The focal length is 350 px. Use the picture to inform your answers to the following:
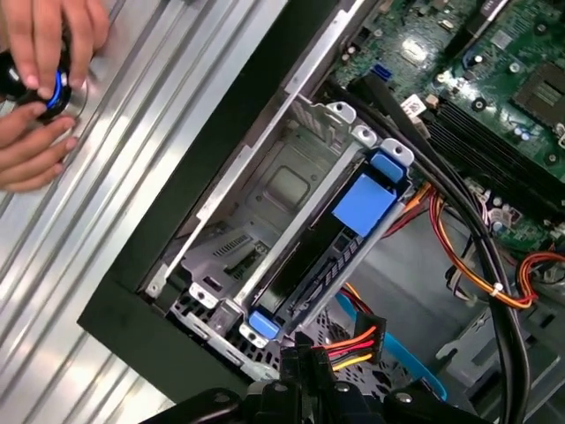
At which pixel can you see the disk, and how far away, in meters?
(340,239), 0.184 meters

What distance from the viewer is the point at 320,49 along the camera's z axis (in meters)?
0.162

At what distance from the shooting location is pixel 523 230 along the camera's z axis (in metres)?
0.297

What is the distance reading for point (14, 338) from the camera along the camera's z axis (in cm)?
40.0

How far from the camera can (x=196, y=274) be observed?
19.7 centimetres

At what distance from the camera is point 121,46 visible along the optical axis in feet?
1.147

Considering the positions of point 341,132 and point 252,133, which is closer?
point 252,133

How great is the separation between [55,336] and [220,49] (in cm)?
36.3

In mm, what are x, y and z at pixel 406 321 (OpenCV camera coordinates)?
(120, 101, 335)

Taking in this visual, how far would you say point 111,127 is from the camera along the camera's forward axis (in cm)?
36.0

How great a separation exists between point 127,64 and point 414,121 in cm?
28.5

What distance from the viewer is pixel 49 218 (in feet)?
1.242

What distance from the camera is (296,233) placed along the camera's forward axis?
0.612ft

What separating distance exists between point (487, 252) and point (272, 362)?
167mm

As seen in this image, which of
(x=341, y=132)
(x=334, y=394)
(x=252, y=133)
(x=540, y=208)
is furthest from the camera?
(x=540, y=208)

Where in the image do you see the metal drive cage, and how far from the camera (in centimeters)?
[266, 185], 33.8 centimeters

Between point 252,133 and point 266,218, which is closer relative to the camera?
point 252,133

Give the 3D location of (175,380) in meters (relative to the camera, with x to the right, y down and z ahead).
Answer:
(-0.057, 0.087, 0.183)

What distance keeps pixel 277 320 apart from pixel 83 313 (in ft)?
0.344
